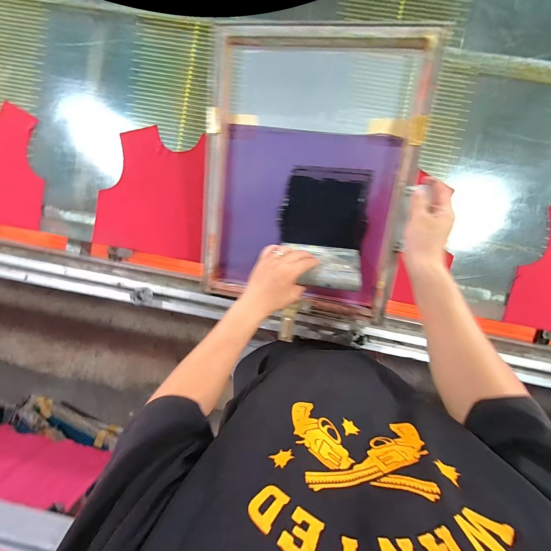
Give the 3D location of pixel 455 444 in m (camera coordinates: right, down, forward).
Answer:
(0.190, 0.179, 0.260)

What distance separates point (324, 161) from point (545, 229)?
0.510 meters

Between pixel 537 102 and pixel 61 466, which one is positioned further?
pixel 61 466

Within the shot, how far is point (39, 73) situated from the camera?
608 mm

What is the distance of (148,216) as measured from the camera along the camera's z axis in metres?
0.605

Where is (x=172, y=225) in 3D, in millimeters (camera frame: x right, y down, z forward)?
(-253, -122, 601)

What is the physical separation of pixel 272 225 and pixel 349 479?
46.3 cm

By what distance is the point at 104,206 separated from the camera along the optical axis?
60.3cm

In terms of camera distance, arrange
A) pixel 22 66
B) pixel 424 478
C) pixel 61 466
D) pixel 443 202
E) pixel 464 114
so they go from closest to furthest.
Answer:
pixel 424 478
pixel 443 202
pixel 464 114
pixel 22 66
pixel 61 466

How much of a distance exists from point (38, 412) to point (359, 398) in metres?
1.628

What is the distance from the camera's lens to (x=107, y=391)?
4.725 ft

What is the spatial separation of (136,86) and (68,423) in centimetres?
151.4

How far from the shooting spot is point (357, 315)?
1.715 ft

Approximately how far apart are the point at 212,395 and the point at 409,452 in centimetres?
25.0

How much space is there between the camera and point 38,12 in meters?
0.596

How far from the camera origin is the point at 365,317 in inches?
20.44

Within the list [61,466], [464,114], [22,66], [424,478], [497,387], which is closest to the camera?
[424,478]

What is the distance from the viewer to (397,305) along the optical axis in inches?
23.50

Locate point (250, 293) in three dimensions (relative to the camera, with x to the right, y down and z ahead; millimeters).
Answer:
(-40, 30, 399)

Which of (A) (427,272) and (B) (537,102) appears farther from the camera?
(B) (537,102)

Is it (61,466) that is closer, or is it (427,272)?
(427,272)

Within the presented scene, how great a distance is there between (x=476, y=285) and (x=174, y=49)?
889mm

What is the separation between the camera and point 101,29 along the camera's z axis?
587 millimetres
